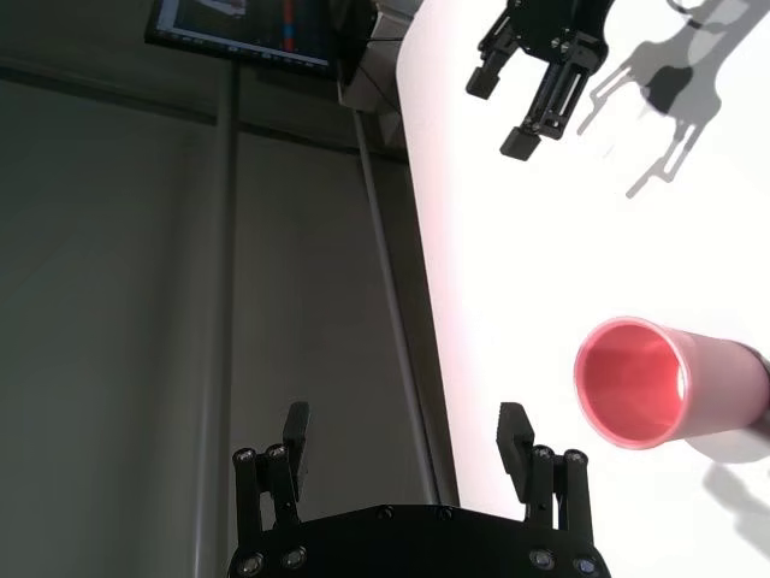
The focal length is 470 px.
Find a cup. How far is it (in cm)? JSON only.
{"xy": [653, 384], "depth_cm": 28.2}
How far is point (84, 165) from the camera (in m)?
1.094
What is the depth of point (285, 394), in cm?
97.8
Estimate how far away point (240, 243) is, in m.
1.149
